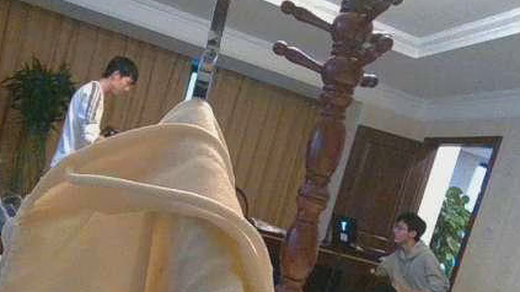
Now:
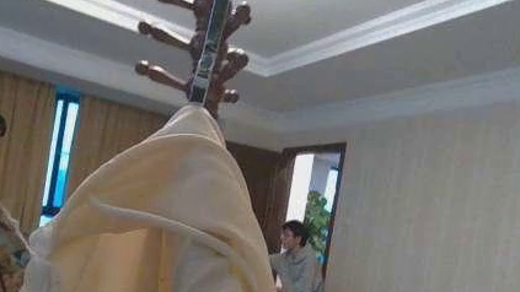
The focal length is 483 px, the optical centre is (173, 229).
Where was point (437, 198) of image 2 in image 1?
out of view
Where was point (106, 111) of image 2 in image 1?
[238, 86]
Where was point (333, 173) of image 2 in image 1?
[481, 170]
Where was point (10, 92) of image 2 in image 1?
[148, 63]
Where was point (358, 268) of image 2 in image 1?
[495, 277]
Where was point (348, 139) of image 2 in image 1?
[504, 133]
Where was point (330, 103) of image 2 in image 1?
[488, 91]
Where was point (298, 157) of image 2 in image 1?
[441, 149]
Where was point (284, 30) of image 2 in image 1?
[444, 7]
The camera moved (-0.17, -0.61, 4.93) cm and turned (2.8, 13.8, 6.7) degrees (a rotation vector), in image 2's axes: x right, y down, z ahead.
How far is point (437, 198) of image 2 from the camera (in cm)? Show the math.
Same point in image 1: out of view, so can't triangulate
Depth by eye: about 383.7 cm
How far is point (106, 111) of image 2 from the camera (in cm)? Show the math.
Same point in image 1: (238, 86)
Lens distortion: small
Corrected for the turn = (238, 86) rotated by (-2.8, -13.8, -6.7) degrees = (106, 112)
Shift in y = 112 - 111 = 1 px, too small to triangulate
Depth by eye: about 543.4 cm
